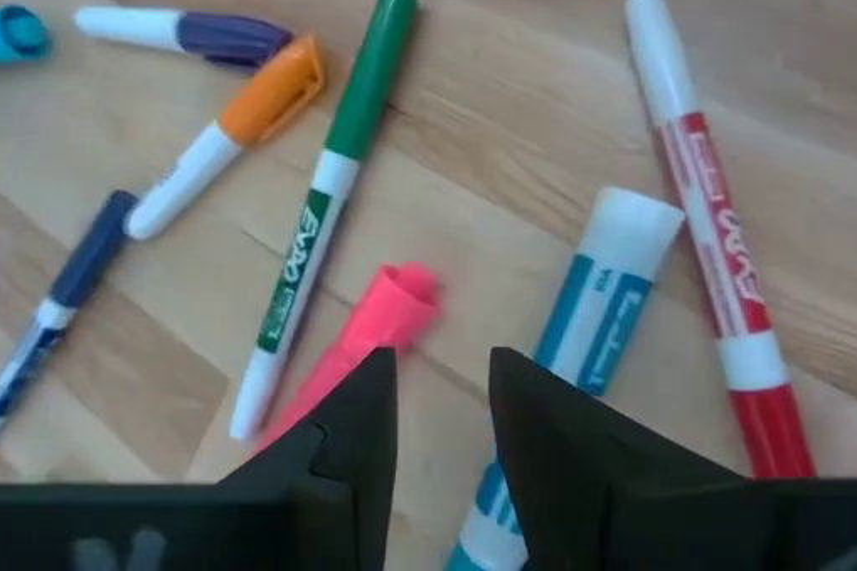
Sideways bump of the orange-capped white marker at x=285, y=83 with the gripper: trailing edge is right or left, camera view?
right
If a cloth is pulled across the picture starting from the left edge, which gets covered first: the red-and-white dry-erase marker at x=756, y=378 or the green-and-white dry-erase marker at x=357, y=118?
the green-and-white dry-erase marker
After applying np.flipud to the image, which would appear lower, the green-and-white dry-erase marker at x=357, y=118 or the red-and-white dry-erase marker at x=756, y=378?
the green-and-white dry-erase marker
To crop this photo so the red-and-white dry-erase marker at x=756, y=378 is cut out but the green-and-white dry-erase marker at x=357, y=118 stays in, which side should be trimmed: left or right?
right
